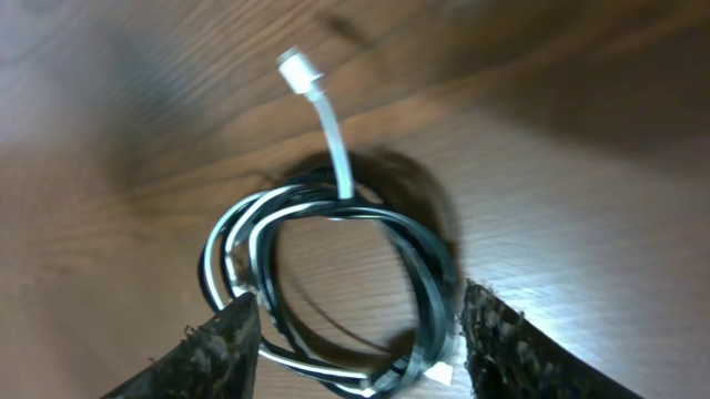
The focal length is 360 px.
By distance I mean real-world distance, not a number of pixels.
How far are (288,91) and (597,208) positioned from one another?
0.162 metres

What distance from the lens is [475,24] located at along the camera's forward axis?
153 millimetres

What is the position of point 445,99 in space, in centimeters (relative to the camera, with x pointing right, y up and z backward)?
(4.3, 4.5, -16.4)

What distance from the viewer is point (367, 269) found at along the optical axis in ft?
0.660

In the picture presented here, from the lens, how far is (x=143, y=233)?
0.305 metres

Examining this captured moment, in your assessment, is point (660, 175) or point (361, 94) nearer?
point (660, 175)

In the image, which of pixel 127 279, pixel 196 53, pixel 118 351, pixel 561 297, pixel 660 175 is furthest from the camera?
pixel 118 351

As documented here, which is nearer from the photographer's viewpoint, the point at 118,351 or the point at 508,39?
the point at 508,39

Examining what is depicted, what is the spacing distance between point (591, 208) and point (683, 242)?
31 millimetres

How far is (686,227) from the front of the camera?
130 mm

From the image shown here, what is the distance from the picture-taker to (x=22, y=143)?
39.1 centimetres

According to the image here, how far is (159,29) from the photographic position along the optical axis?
0.822 ft

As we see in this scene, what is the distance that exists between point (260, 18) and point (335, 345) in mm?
200

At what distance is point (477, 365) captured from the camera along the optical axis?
9.0 cm

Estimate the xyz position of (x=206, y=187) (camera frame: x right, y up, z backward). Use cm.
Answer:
(-10.3, 0.7, -25.5)

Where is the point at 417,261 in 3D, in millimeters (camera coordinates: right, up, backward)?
(31, -29, -167)

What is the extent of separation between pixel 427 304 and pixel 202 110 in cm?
19.0

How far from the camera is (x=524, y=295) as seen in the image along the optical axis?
163 millimetres

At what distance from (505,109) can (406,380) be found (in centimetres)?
14.3

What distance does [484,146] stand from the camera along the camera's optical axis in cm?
16.0

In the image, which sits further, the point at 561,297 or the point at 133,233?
the point at 133,233

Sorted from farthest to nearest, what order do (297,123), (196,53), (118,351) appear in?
(118,351) > (196,53) > (297,123)

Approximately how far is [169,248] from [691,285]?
1.039ft
